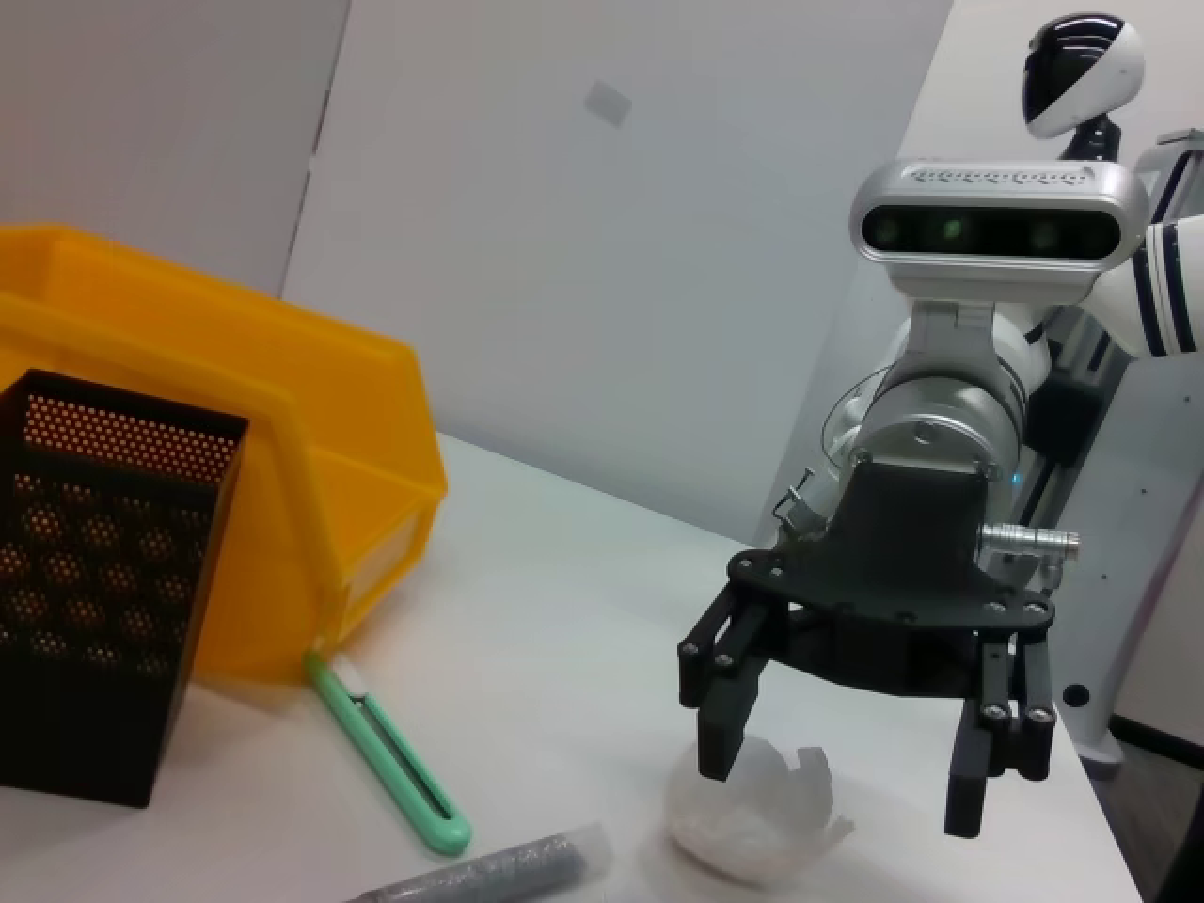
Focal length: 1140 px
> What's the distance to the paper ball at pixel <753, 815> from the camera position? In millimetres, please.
425 millimetres.
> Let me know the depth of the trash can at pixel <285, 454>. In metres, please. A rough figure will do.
0.40 metres.
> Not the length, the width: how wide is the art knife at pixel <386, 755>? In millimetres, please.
16 millimetres.
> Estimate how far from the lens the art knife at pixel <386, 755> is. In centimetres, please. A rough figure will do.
41 centimetres.
